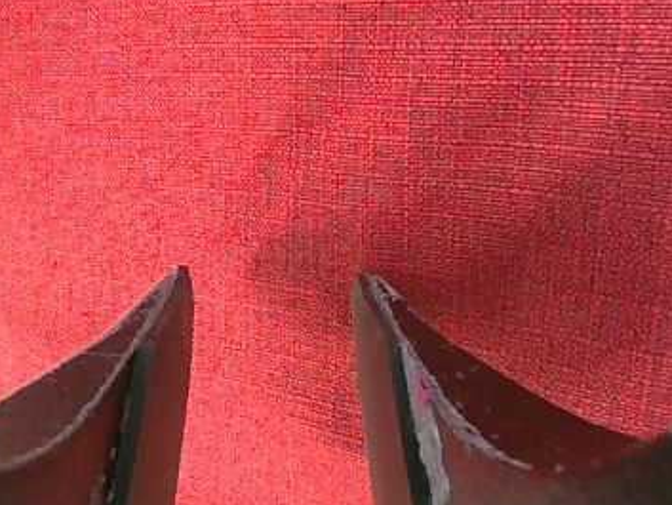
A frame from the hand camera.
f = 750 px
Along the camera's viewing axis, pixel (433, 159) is 142mm out.
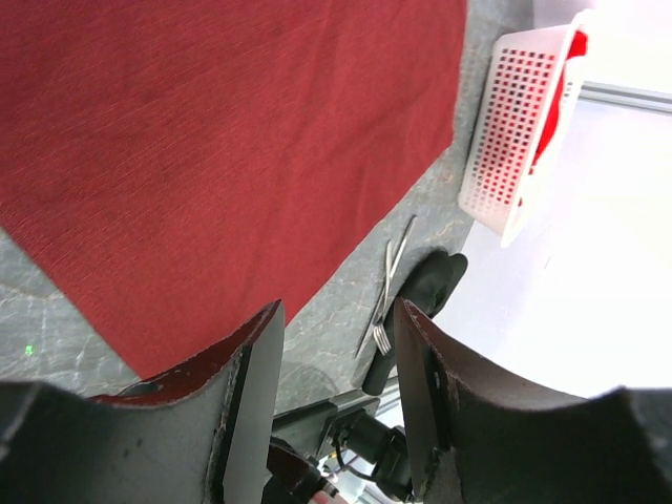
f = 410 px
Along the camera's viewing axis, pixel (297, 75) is 294mm out.
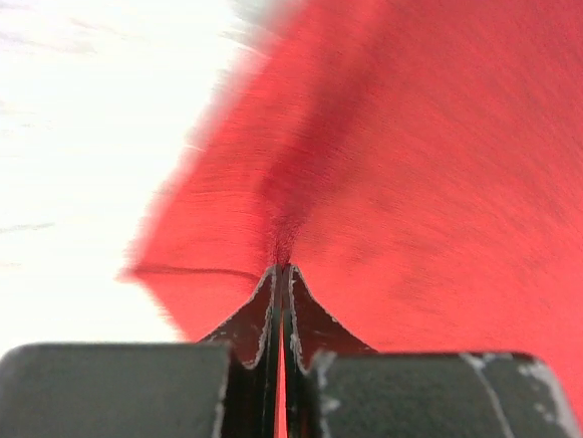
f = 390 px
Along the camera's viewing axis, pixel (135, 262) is 205mm out.
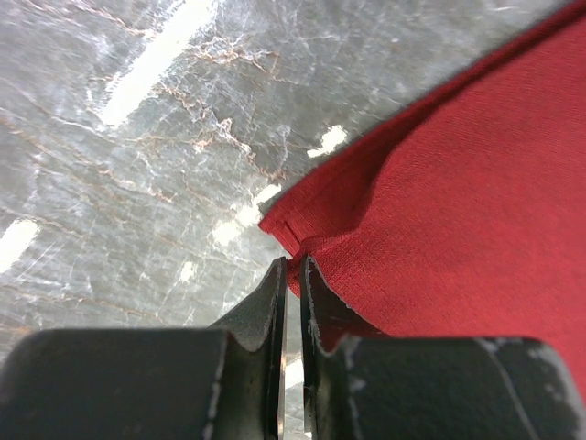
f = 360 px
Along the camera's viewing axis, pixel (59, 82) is 140mm out.
